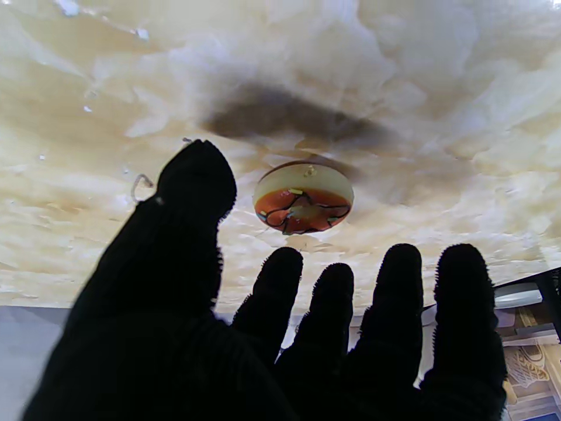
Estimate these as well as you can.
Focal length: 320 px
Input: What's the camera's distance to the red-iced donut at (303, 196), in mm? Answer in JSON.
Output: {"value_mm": 145}
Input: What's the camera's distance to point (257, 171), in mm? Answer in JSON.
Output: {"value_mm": 155}
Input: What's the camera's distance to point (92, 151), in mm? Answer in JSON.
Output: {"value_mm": 137}
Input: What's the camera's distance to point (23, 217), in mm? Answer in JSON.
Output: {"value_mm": 184}
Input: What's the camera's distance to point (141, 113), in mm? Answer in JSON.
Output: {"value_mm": 120}
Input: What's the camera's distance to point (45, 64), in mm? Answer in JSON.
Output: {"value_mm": 100}
